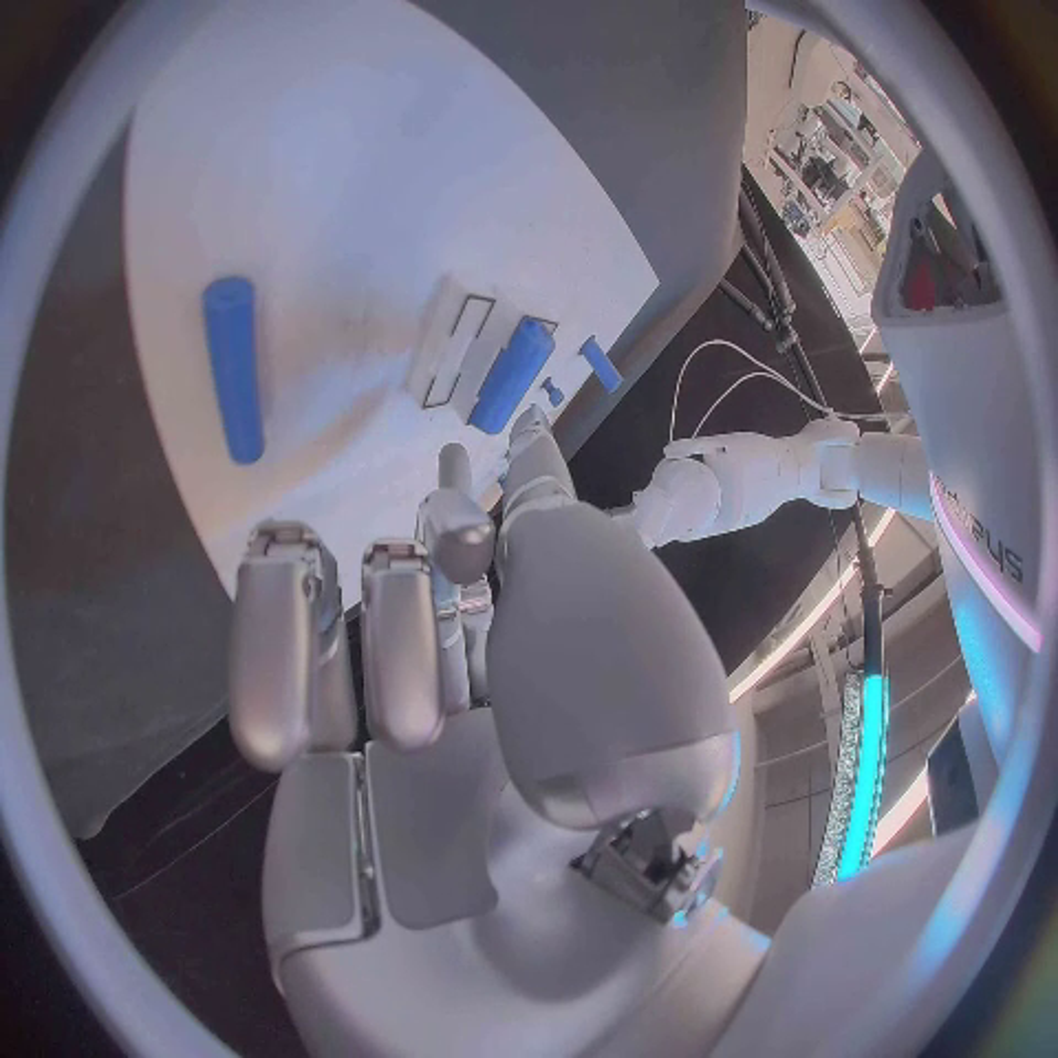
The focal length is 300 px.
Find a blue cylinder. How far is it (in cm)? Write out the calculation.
Position in the image: (512, 371)
Edge pixels: (480, 427), (544, 322)
Size in the image = √((544 − 480)² + (427 − 322)²) = 123 px
Real size ≈ 6.2 cm
Depth = focal length × real size ÷ size in the image = 300 × 6.2 ÷ 123 = 15.1 cm
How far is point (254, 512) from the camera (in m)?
0.112
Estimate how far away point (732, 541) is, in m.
0.885
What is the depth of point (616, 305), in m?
0.241
